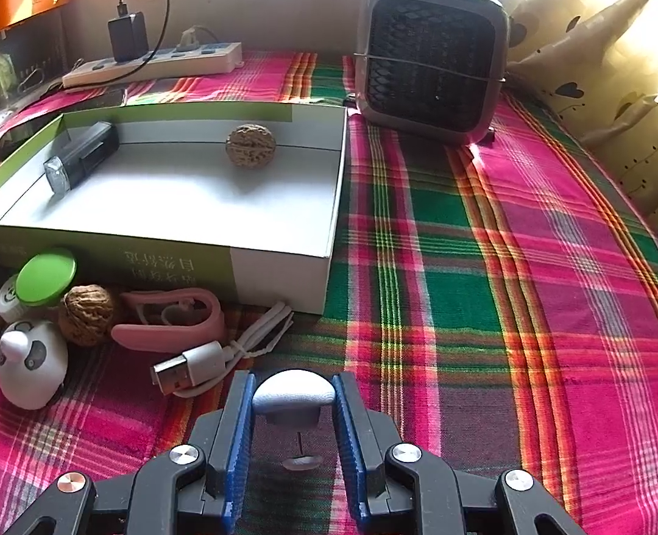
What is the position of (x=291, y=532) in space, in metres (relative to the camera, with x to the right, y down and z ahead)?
(-0.010, 0.086, 0.100)

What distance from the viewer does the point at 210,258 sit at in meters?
0.139

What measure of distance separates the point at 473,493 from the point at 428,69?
270 mm

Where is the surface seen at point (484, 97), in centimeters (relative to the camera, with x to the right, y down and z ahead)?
(12.0, -12.9, 24.7)

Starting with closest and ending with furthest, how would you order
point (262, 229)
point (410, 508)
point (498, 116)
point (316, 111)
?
point (410, 508) < point (262, 229) < point (316, 111) < point (498, 116)

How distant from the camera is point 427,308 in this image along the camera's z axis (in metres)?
0.171

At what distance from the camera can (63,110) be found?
31.1 cm

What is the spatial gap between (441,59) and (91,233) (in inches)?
10.00

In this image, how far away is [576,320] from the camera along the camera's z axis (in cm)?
17.2

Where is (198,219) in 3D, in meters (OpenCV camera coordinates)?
(-0.072, -0.028, 0.199)

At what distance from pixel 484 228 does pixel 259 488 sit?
188 millimetres

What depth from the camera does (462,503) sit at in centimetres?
6.5

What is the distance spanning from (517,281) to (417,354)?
0.266 ft

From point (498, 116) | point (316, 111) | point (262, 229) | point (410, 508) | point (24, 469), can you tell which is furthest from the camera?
point (498, 116)

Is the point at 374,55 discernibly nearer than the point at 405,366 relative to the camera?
No

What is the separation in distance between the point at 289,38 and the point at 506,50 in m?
0.378

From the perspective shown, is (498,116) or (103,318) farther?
(498,116)

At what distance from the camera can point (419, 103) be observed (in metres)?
0.267

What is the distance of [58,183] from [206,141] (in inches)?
4.45

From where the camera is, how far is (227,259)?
13.8 centimetres

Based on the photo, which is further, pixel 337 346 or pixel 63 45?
pixel 63 45

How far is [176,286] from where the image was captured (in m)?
0.152

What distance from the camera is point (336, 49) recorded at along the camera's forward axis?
500 millimetres
